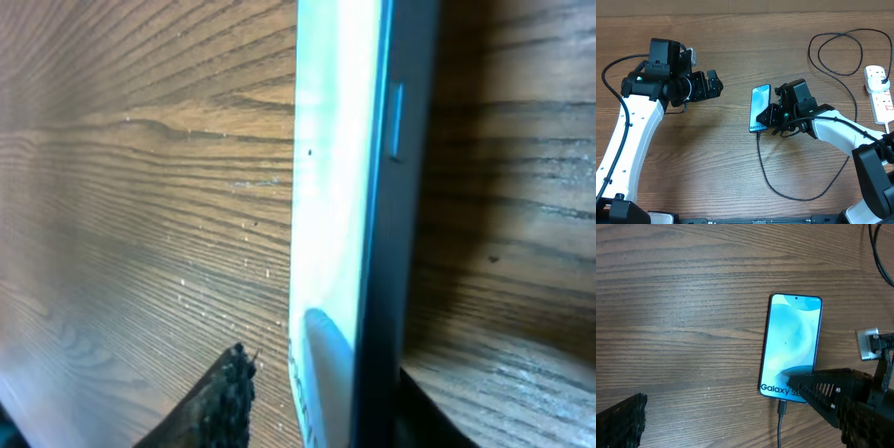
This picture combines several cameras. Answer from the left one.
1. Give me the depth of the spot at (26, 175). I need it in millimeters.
352 millimeters
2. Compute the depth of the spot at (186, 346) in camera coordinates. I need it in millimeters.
215 millimeters
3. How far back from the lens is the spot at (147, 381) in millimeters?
261 millimeters
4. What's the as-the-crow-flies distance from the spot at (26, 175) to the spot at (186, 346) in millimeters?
245 millimeters
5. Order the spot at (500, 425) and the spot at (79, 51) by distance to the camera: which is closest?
the spot at (500, 425)
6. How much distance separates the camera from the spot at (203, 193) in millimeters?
178 millimeters
